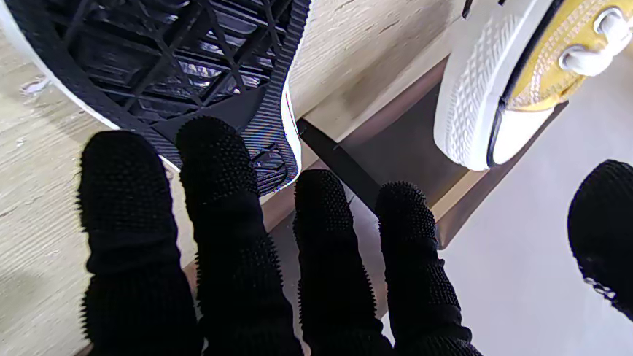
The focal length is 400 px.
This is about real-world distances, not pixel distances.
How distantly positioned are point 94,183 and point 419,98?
23.50 inches

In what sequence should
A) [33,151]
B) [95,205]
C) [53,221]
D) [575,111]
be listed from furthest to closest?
1. [575,111]
2. [53,221]
3. [33,151]
4. [95,205]

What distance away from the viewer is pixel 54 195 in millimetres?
214

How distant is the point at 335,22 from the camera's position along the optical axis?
11.69 inches

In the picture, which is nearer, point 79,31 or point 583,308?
point 79,31

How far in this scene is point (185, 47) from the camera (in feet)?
0.403

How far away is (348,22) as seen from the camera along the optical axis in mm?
313

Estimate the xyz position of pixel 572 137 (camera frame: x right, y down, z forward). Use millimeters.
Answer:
(429, -68, 648)

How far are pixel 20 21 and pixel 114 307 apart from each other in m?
0.072

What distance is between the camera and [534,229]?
570 millimetres

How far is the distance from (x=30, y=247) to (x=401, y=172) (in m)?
0.447

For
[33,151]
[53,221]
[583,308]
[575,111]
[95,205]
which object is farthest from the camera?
[575,111]

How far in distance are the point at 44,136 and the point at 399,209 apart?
156 millimetres

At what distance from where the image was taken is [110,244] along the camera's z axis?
0.285ft

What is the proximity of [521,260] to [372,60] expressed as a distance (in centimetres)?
35.9

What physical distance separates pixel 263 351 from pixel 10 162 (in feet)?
0.514

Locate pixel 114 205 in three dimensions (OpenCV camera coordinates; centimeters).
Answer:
(-4.3, 0.6, 8.8)

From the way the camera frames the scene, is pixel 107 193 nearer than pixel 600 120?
Yes

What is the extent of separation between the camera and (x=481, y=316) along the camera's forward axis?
514 mm

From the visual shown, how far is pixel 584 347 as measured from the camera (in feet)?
1.665

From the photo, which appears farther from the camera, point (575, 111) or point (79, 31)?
point (575, 111)

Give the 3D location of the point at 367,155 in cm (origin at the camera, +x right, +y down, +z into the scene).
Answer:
(7.5, -3.2, 57.5)

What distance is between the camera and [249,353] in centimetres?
8.6
